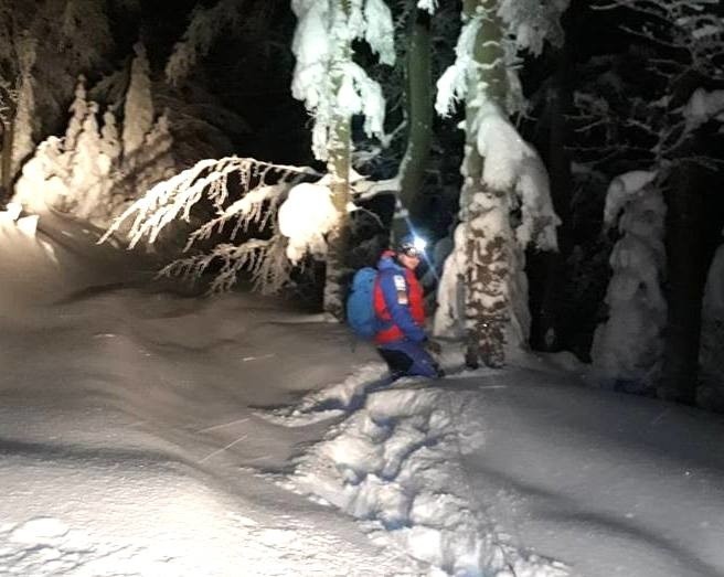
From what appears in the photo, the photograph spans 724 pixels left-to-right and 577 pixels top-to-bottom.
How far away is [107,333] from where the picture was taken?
10242mm

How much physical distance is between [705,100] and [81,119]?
618 inches

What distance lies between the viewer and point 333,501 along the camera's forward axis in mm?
6422

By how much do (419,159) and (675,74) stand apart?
3.97m

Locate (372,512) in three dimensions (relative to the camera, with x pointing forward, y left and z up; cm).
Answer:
(627, -8, -161)

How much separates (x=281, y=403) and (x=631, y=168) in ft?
31.4

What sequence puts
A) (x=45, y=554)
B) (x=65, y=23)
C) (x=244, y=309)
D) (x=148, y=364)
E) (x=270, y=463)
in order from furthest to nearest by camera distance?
(x=65, y=23), (x=244, y=309), (x=148, y=364), (x=270, y=463), (x=45, y=554)

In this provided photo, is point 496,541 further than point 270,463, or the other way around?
point 270,463

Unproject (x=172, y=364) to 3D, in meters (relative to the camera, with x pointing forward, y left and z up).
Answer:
(9.78, 2.12, -0.85)

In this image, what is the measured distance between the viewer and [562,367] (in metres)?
10.8

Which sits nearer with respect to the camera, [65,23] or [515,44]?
[515,44]

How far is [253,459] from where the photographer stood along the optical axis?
6.95 m

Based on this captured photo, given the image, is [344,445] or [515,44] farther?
[515,44]

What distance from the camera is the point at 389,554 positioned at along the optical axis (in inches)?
215

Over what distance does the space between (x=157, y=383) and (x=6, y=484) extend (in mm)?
3424

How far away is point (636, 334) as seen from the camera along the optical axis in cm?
1342

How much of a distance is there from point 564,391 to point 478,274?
1690 mm

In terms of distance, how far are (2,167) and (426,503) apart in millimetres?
17540

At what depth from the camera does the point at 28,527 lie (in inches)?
186

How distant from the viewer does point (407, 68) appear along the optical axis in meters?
13.7

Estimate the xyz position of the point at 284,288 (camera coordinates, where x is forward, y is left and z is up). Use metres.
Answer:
(15.19, 1.35, 0.00)

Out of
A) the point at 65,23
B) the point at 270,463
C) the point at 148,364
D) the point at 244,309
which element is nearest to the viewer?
the point at 270,463

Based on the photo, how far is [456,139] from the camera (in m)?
17.5
